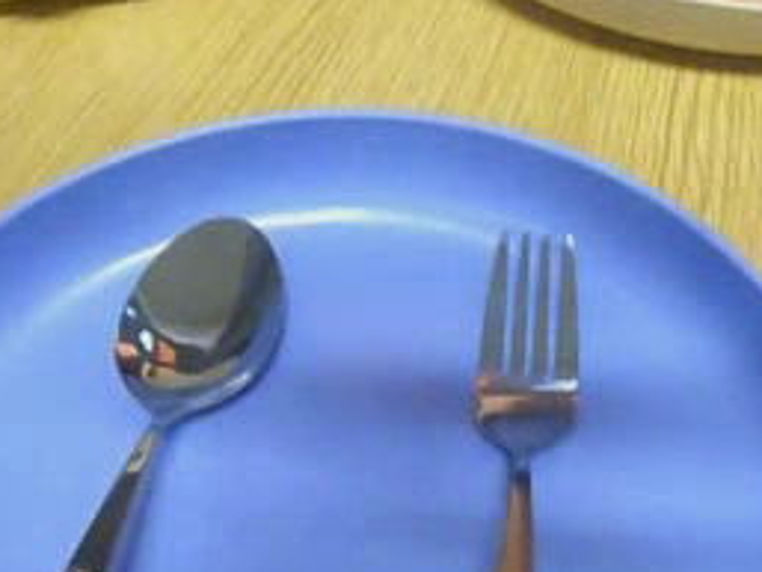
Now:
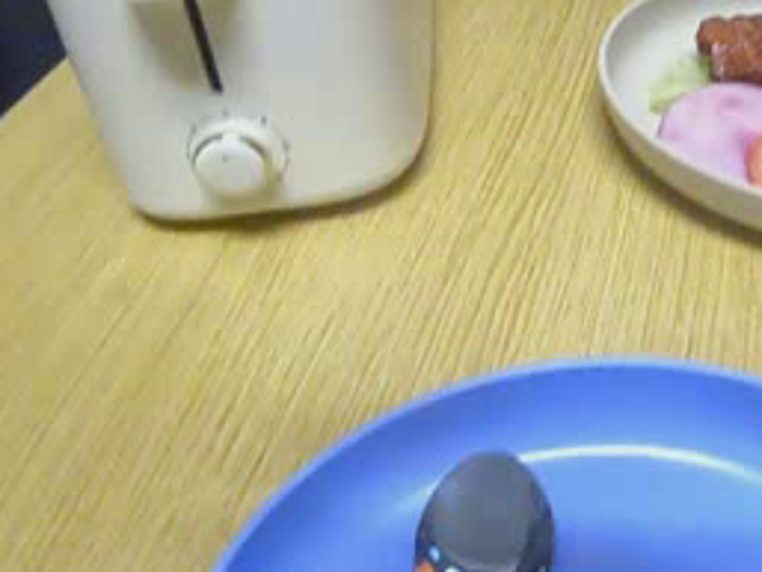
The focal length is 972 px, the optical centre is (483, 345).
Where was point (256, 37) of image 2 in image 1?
out of view
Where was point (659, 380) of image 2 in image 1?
[427, 147]
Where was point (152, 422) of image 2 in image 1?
out of view
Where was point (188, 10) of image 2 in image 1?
out of view
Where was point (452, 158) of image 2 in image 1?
out of view
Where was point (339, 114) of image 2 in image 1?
out of view
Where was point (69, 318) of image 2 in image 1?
out of view
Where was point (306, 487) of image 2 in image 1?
out of view
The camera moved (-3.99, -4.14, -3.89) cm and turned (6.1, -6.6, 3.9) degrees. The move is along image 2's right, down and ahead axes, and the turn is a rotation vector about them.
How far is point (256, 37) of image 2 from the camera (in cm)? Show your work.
Match in image 1: out of view, so can't triangulate
Depth by eye ~ 31.1 cm
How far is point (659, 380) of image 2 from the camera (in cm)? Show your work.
Match in image 1: (427, 147)
Lens distortion: too large to triangulate
Depth by eye ~ 27.3 cm
